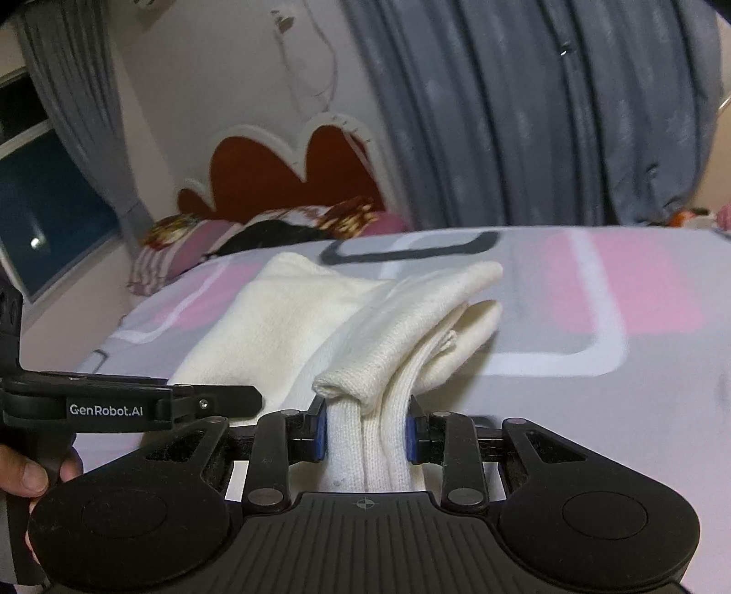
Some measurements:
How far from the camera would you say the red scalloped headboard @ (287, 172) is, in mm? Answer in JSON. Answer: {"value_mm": 1443}
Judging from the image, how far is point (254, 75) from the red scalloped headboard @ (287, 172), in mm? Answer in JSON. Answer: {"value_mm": 533}
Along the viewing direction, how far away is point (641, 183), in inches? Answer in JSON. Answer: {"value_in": 31.6}
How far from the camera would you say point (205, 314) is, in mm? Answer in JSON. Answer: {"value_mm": 474}
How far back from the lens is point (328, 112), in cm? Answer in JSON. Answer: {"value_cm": 124.9}
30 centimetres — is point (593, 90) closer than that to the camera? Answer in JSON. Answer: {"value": false}
